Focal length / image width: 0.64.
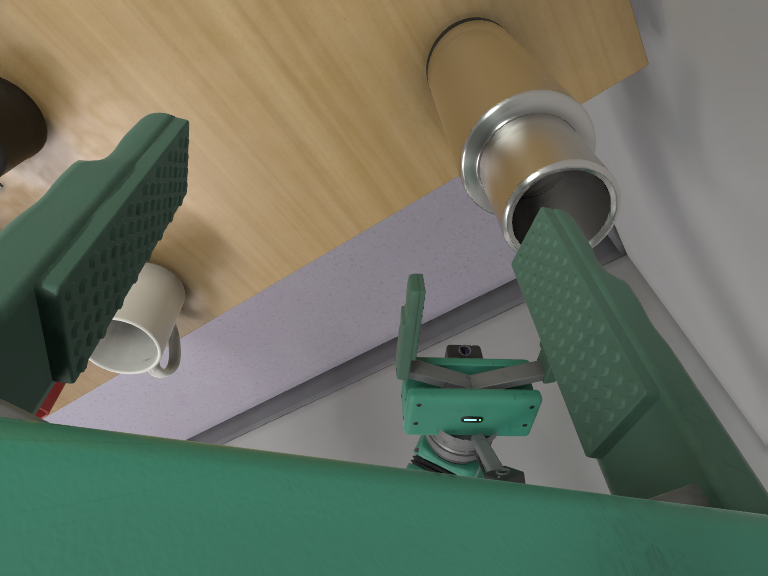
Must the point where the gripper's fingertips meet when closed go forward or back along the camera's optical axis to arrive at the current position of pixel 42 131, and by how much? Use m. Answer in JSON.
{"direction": "forward", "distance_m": 0.300}

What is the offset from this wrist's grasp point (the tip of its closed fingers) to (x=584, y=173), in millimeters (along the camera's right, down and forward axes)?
(108, -33, 112)

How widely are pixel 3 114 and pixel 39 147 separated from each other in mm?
51

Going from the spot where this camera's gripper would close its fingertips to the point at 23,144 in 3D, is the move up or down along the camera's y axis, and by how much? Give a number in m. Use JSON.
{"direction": "up", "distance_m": 0.096}

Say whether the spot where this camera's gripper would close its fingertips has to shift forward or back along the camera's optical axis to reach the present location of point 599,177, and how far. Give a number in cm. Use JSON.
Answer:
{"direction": "forward", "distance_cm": 7.5}

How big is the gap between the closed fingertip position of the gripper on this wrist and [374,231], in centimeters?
127.2

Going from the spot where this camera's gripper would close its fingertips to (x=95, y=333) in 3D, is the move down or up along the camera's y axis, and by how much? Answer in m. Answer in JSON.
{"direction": "down", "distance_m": 0.034}

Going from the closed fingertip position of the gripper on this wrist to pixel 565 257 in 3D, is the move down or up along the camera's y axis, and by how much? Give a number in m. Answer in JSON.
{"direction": "down", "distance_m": 0.018}

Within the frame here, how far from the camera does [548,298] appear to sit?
0.13 meters

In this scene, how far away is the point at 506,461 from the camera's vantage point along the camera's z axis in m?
1.16

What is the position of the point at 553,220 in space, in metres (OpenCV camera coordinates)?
(0.048, -0.019, 0.140)

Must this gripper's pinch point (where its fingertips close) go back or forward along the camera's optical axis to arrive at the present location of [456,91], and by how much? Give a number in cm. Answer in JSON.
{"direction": "forward", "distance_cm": 16.9}

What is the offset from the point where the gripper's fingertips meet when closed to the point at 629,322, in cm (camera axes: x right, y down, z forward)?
(5.8, 3.3, -3.7)

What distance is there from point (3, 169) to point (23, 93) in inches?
2.84

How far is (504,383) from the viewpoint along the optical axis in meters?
0.42

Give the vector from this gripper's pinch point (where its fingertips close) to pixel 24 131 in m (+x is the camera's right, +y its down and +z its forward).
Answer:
(-0.299, -0.107, 0.278)

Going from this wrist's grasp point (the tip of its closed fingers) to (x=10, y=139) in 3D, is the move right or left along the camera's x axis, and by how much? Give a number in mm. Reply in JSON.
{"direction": "left", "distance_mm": 300}

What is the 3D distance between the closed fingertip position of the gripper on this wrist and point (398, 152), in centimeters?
34.8

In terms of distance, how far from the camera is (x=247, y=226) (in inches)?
20.52
